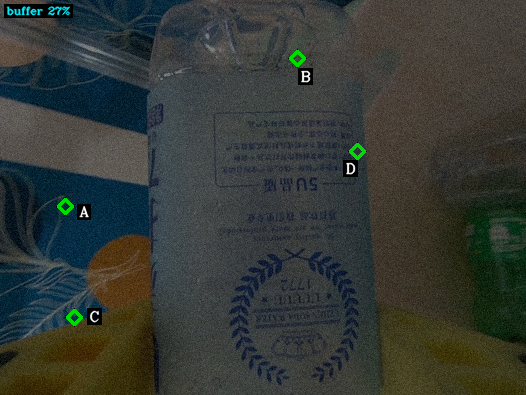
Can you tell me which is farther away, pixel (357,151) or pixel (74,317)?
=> Pixel (74,317)
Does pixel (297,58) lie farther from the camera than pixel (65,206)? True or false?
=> False
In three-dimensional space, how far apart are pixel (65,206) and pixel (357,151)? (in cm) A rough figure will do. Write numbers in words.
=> Sixty-eight centimetres
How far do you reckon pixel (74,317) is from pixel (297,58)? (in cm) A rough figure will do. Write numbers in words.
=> Seventy-two centimetres
